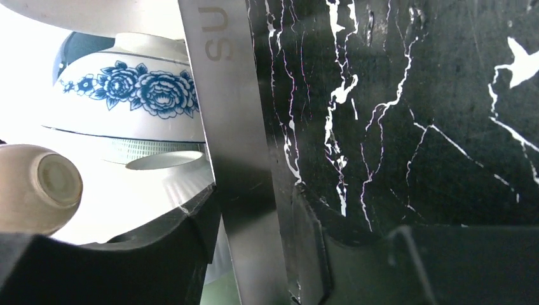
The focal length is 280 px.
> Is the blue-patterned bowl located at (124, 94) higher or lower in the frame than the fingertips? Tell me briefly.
The blue-patterned bowl located at (124, 94) is higher in the frame.
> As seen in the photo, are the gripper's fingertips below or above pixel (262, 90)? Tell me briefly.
The gripper's fingertips appear below pixel (262, 90) in the photo.
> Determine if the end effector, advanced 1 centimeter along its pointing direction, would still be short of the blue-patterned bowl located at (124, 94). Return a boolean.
true
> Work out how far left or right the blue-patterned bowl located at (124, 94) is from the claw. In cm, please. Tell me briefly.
6.2 centimeters left.
